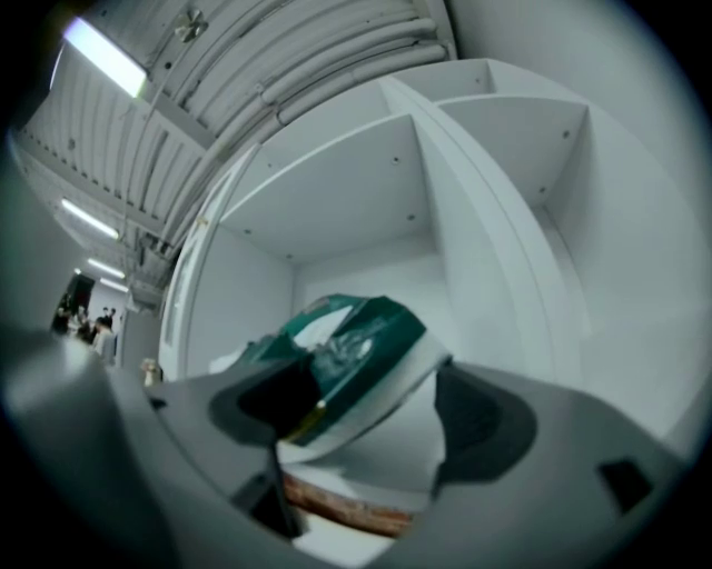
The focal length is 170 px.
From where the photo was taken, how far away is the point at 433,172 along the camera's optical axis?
158 millimetres

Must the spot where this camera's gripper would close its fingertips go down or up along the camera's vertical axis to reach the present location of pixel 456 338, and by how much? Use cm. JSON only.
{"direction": "down", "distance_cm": 4.6}

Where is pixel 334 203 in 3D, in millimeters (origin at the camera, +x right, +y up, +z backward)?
(-44, 133, -270)

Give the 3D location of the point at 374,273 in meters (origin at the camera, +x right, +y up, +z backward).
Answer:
(0.031, 0.017, -0.367)

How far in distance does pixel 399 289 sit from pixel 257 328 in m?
0.32

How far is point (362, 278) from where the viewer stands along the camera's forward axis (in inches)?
14.86

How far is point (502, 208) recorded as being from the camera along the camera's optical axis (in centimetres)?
7.3

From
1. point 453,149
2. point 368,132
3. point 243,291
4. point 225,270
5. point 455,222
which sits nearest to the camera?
point 453,149

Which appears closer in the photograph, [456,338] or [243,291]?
[456,338]

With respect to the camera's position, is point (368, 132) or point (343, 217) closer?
point (368, 132)

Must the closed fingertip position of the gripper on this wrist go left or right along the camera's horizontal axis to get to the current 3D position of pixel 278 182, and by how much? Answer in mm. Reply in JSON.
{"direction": "left", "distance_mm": 117}

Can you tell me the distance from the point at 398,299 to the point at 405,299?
0.044 feet

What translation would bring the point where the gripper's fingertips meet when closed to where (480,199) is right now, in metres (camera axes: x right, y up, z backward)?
(0.078, 0.102, 0.026)

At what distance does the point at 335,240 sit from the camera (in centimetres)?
37.1

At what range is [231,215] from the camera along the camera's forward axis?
262mm

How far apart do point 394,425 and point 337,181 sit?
0.44 metres

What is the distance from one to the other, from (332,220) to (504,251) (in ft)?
0.95

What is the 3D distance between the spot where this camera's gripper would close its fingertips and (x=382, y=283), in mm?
257

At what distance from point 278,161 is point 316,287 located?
440 millimetres

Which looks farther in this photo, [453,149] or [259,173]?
[259,173]

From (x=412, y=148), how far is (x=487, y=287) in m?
0.20

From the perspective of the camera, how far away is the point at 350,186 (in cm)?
23.8

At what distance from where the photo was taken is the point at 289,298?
443 mm

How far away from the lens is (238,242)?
1.055ft

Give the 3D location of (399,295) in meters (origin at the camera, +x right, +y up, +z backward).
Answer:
(0.080, -0.027, -0.331)

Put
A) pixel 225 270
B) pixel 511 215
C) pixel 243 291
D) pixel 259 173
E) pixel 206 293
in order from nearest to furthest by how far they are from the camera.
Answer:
pixel 511 215
pixel 206 293
pixel 225 270
pixel 243 291
pixel 259 173

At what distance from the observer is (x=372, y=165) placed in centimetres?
20.5
